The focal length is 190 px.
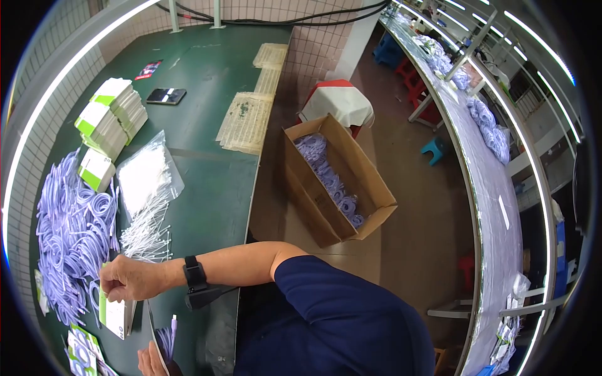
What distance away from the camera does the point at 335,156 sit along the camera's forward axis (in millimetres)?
1150

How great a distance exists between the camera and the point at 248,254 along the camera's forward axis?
33.1cm

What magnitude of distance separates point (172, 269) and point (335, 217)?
26.75 inches

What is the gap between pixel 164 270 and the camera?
0.240 meters

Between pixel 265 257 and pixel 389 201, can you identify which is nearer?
pixel 265 257

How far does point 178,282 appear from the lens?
0.801 ft

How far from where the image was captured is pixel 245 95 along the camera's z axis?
0.576 m

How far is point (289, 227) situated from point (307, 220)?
185 mm

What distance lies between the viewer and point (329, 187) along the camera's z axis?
115.0 cm

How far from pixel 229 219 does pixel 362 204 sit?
870 millimetres

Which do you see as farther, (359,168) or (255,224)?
(255,224)

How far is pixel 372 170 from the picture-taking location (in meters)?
0.910

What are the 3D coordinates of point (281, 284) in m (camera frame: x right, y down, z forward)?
(-0.022, 0.164, 0.290)

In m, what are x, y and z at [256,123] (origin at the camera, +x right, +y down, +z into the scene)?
(-0.112, -0.181, 0.533)

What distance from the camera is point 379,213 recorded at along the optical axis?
0.890 m

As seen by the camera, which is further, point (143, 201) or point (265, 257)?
point (143, 201)

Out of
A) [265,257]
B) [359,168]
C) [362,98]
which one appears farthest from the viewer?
[362,98]

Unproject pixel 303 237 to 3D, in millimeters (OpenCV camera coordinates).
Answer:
(58, 342, 1227)

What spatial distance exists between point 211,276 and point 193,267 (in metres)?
0.035

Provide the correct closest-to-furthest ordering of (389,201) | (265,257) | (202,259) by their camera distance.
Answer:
(202,259) < (265,257) < (389,201)

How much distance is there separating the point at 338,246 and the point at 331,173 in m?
0.500

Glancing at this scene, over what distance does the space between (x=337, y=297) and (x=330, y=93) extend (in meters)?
1.132

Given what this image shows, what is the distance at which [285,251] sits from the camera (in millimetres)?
358
